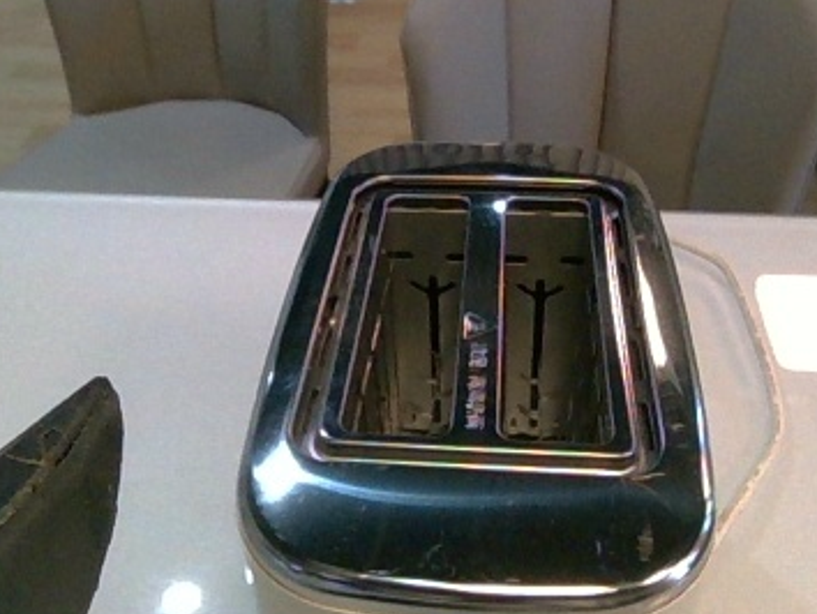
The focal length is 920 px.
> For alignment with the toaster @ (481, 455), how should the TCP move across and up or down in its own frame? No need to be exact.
right by 0.01m, then down by 0.15m
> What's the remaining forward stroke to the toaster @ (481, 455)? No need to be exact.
0.14m
